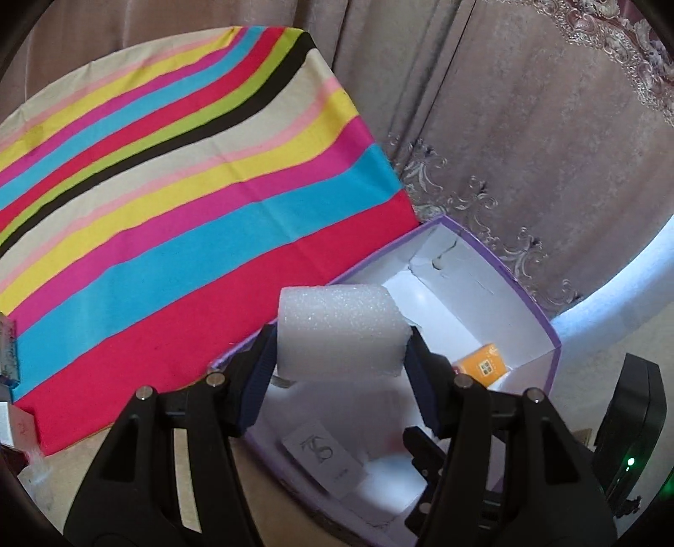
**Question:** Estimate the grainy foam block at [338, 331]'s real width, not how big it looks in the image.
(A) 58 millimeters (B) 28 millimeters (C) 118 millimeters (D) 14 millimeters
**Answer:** A

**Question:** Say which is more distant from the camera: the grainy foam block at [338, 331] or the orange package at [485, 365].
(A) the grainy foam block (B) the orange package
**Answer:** B

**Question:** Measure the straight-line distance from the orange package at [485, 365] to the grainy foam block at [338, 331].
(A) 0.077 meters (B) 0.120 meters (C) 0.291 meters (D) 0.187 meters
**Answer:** C

